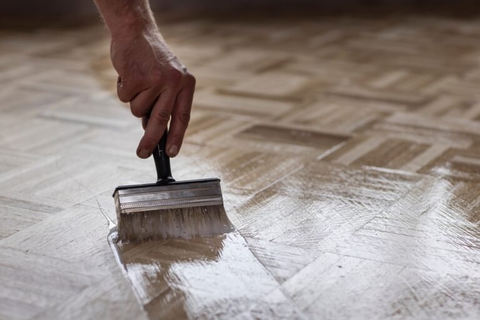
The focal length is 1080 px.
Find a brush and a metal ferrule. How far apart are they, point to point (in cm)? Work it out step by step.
Brush: at (169, 206), depth ≈ 121.0 cm
Metal ferrule: at (168, 196), depth ≈ 121.1 cm
Difference in the image plane ≈ 1.1 cm
Depth difference = 121.1 - 121.0 = 0.1 cm
Total distance = √(difference in the image plane² + depth difference²) = √(1.1² + 0.1²) = 1.1 cm
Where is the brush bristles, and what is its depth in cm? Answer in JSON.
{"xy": [174, 224], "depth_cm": 121.9}
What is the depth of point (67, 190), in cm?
138.1
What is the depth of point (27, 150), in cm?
157.0
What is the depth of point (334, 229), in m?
1.249
